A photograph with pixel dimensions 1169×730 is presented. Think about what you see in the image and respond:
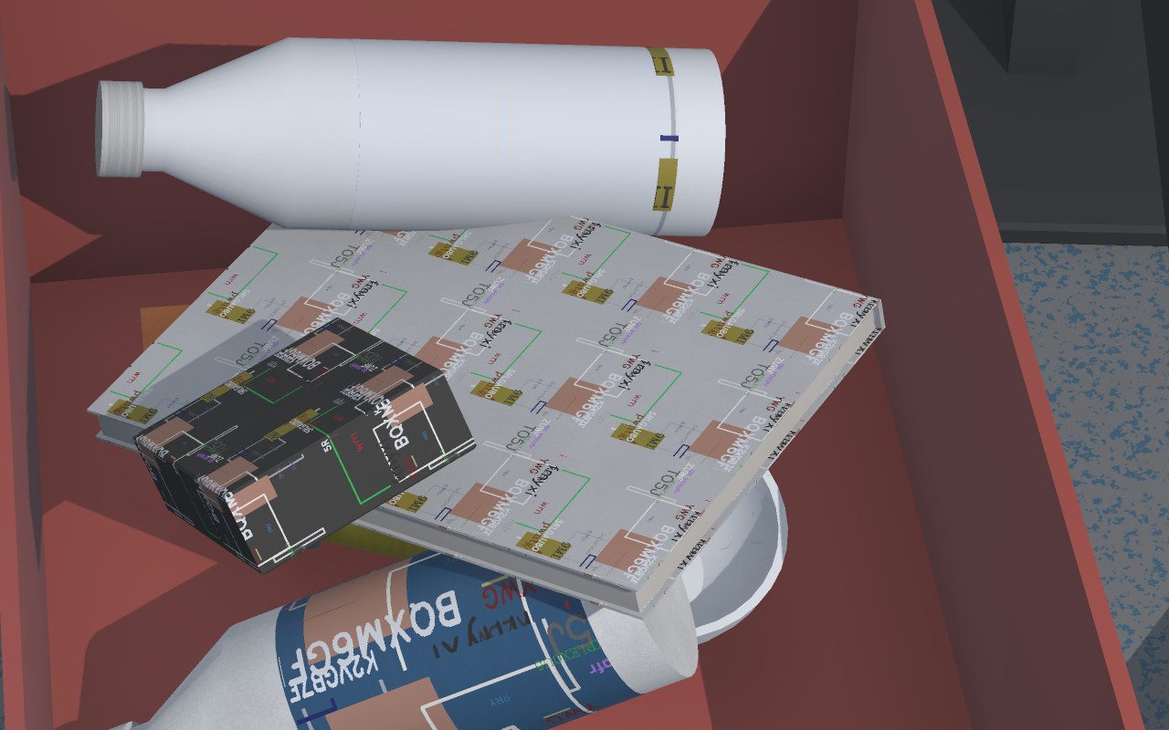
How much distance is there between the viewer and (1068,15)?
151.0cm

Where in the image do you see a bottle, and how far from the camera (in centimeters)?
[435, 134], 128.3 centimeters

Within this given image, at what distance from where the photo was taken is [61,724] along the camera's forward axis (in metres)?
1.31

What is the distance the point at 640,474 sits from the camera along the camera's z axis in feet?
3.95

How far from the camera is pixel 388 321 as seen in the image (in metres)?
1.28

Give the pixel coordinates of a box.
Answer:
(304, 443)

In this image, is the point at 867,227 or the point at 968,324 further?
the point at 867,227

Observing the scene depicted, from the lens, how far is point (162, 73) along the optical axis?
139.5cm

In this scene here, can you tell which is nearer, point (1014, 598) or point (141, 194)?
point (1014, 598)

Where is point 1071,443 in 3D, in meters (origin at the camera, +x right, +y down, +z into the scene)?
(0.166, 0.027, 1.410)

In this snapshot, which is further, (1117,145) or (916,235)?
(1117,145)

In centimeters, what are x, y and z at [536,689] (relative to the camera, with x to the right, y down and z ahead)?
(-1.4, 9.5, 121.8)

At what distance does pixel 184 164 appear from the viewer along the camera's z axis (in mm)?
1288

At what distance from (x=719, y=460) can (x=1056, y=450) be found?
0.10 metres

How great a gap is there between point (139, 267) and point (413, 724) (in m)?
0.29

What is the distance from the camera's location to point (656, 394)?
48.49 inches

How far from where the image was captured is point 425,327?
1.27 m

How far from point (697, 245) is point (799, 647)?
0.629 ft

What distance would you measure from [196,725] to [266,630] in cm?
3.6
